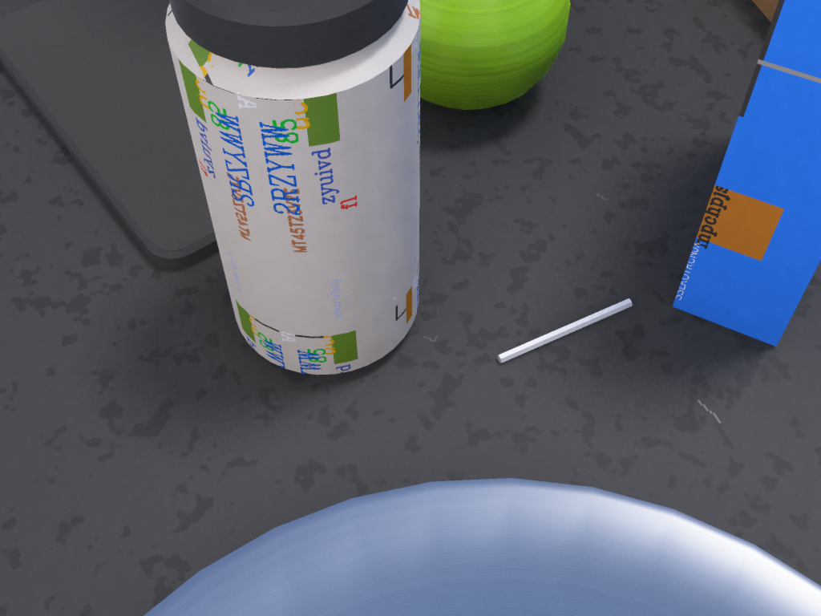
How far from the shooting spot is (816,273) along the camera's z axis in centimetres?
34.8

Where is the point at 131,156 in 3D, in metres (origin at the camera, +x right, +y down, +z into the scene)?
(-0.100, -0.054, 0.369)

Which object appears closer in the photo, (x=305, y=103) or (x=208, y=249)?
(x=305, y=103)

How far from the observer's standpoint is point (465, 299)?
342mm

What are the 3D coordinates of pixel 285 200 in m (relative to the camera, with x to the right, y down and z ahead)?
(-0.031, -0.026, 0.253)

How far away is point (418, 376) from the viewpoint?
0.324 metres

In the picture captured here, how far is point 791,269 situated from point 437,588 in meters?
0.138

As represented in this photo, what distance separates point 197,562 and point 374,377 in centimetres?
7.8

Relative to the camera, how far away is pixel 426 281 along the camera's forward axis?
346 mm

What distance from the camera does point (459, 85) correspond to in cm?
35.9

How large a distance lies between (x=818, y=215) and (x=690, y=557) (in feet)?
0.326

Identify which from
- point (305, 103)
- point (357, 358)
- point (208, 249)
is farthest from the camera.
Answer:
point (208, 249)

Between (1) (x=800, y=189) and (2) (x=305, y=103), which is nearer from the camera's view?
(2) (x=305, y=103)

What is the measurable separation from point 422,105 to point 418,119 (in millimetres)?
133

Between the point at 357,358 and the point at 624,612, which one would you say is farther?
the point at 357,358

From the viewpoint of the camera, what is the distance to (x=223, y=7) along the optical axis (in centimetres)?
21.4

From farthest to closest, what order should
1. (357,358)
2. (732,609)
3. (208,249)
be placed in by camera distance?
(208,249)
(357,358)
(732,609)

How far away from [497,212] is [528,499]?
120 mm

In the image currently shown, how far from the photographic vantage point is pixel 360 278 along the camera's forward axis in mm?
283

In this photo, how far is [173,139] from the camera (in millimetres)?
374

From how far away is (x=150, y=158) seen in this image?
0.368 metres

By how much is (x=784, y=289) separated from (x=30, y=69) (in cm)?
28.7

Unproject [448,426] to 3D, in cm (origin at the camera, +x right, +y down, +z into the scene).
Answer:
(1.2, 3.6, 31.3)
